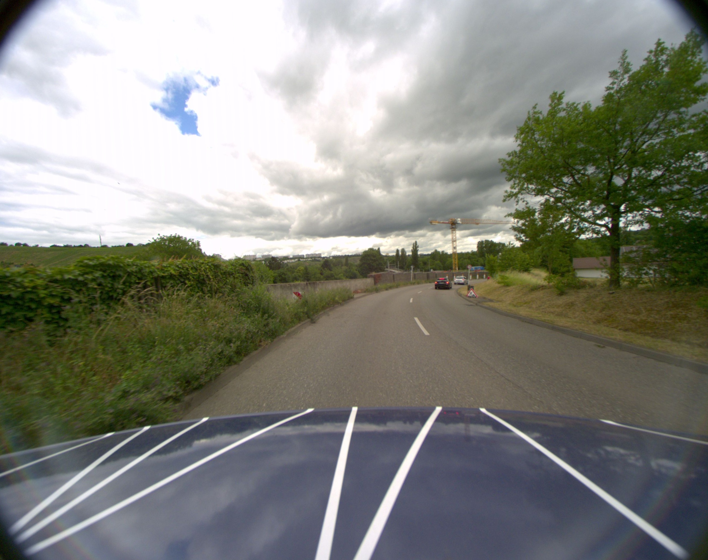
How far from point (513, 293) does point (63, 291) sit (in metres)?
18.4

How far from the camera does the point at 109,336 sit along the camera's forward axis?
3.14 m

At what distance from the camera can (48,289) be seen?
118 inches

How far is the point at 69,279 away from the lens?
3.22m

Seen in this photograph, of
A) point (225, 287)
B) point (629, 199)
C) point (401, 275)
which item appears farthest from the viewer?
point (401, 275)

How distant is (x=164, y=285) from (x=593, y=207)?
38.7ft

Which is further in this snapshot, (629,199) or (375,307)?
(375,307)

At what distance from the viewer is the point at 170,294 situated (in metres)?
4.53

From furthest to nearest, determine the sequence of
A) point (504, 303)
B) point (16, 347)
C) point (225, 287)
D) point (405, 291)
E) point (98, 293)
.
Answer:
point (405, 291), point (504, 303), point (225, 287), point (98, 293), point (16, 347)

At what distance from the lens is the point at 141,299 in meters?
4.05

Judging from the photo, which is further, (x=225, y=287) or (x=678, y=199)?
(x=678, y=199)

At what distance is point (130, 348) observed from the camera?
2.92m

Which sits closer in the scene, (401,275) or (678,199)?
(678,199)

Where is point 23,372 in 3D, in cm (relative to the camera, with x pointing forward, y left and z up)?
(213, 284, -77)

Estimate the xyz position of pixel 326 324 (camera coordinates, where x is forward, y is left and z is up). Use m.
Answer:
(9.07, 1.06, -1.53)

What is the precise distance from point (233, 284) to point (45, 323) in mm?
3748

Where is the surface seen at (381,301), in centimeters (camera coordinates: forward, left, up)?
(1803, -193, -137)

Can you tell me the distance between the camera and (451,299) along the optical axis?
1956cm

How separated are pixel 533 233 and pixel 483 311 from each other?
15.0 ft

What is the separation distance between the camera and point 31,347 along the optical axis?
8.39ft

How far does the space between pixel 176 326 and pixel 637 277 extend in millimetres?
12664

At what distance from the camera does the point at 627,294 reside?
27.5ft

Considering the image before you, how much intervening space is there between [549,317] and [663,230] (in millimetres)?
4229
